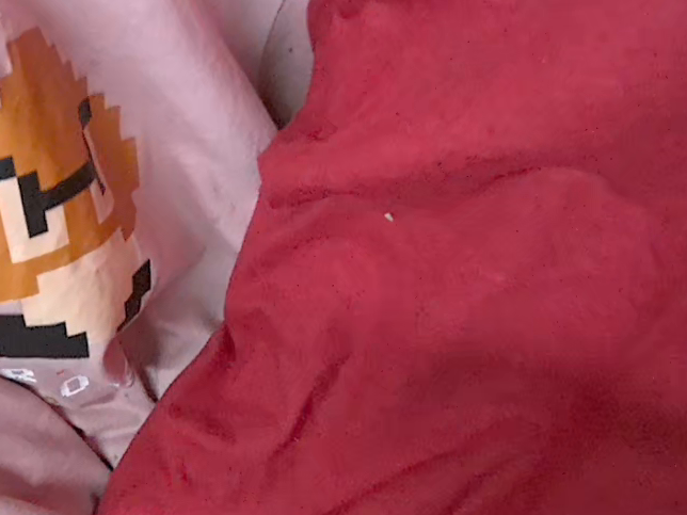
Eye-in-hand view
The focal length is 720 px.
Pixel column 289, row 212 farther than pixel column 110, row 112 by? 5.6 cm
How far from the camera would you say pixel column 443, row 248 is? 26.7 cm
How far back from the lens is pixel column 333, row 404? 30.0 cm
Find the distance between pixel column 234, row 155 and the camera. 29.1 cm
